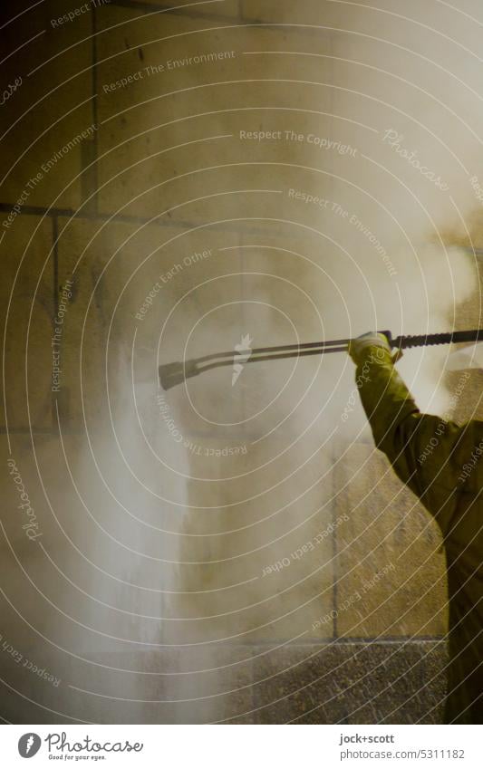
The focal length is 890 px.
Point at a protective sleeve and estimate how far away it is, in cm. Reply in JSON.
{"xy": [412, 437], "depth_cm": 245.7}
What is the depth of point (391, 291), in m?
2.560
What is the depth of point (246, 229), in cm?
247.1
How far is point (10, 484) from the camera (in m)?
2.339
